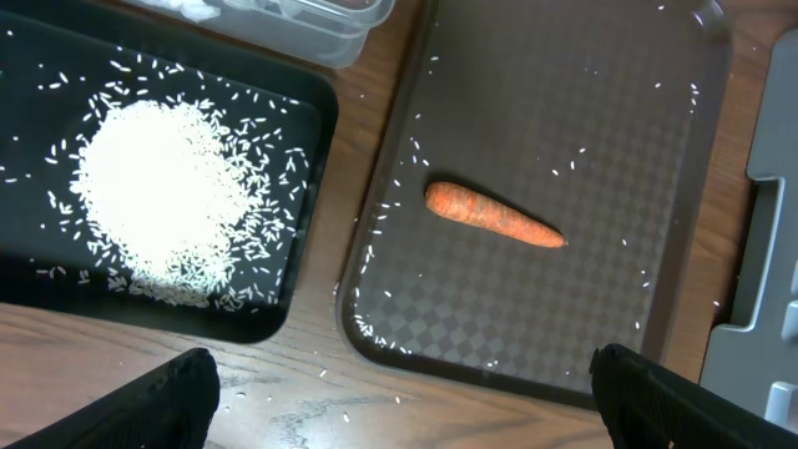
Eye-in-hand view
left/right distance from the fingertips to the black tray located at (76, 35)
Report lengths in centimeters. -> left by 22.4 cm
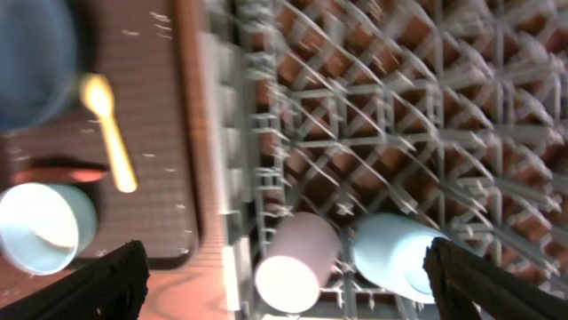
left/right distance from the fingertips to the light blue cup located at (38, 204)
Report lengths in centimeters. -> left by 33.6 cm
